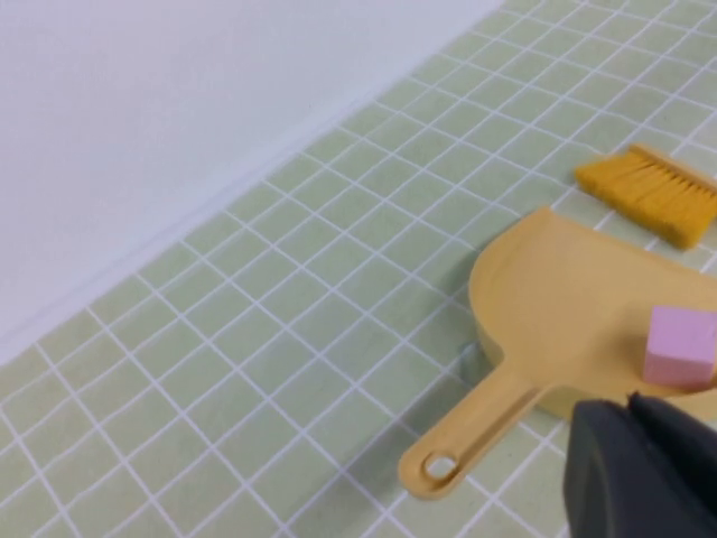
Q1. Calling sorted(objects, key=lambda o: o.y) on pixel coordinates with y pointing down, which is last, the cube at (683, 335) or the handle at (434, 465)?
A1. The handle

Q2. From the camera's view, which side of the cube at (683, 335) should I push, right or left, to slide it toward the handle?
A2. Right

Q3. Where should a text box go to avoid covering the cube at (683, 335), left or right?
A3. Left

